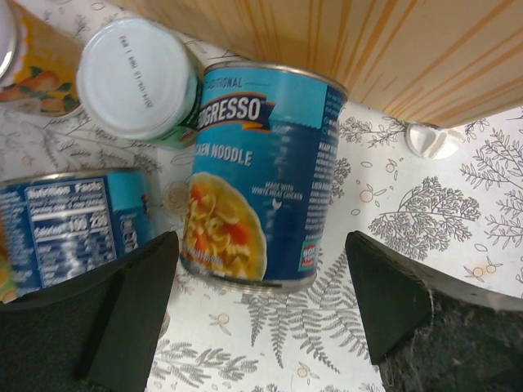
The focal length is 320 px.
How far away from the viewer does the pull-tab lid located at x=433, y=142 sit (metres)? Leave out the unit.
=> 0.202
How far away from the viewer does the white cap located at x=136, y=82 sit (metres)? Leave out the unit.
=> 0.172
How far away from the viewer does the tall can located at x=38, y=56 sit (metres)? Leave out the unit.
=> 0.188
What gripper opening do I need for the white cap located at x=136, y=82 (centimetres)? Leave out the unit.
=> 6.6
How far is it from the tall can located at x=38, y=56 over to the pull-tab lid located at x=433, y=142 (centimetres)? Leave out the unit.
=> 24.7
